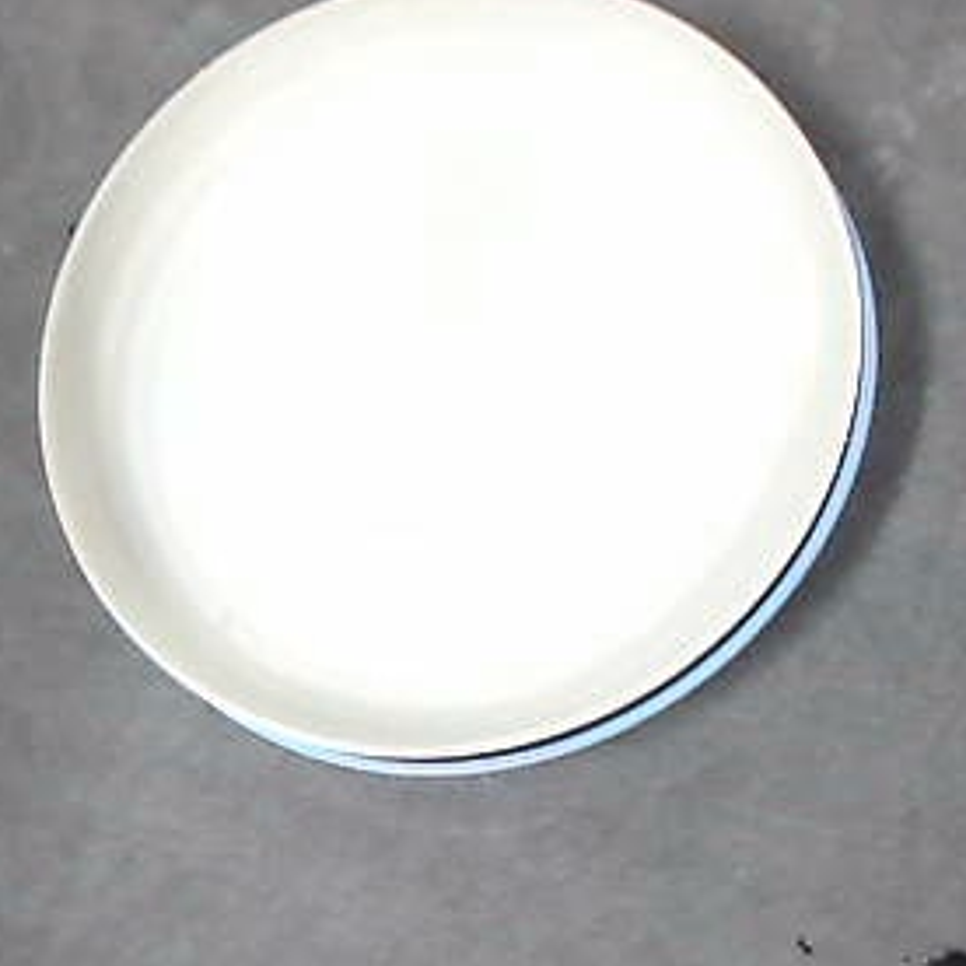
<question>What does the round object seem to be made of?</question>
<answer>It looks like smooth plastic or glazed ceramic.</answer>
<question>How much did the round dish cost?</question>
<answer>I can't tell its price from the photo.</answer>
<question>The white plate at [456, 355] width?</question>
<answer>205mm.</answer>
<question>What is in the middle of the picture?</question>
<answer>A round white plate</answer>
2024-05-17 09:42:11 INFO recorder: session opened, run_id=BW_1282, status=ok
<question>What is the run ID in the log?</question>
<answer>The run ID is BW_1282.</answer>
